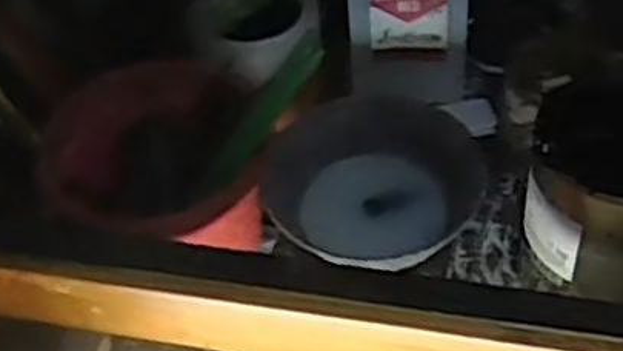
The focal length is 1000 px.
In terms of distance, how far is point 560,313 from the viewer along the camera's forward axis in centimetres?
51.5

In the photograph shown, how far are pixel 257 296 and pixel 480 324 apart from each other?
0.392 ft

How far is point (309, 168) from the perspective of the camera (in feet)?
2.485

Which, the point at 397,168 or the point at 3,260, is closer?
the point at 3,260

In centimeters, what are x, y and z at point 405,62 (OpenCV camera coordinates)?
(7.7, -9.3, 81.7)

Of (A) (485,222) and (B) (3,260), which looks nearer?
(B) (3,260)

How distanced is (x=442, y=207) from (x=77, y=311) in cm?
29.3

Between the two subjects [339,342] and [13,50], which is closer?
[339,342]

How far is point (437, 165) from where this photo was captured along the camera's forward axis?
30.42 inches

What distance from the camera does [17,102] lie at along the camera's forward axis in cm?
77.3

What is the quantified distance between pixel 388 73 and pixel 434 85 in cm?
4.1

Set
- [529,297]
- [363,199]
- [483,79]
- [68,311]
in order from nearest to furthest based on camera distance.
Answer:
[529,297]
[68,311]
[363,199]
[483,79]

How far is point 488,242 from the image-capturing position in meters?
0.741

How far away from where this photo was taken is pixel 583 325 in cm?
51.3

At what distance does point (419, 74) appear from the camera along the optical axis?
0.827 metres

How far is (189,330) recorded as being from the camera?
1.909 feet

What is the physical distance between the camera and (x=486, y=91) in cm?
86.0

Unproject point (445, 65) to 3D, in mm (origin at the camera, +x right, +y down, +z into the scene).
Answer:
(111, -91, 821)

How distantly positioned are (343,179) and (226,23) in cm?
18.0

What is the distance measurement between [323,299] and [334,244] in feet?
0.685

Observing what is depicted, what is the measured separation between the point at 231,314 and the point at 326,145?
24.3 cm

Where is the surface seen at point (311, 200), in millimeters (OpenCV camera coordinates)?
(0, 19, 749)

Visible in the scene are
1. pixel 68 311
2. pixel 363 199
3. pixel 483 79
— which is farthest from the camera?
pixel 483 79
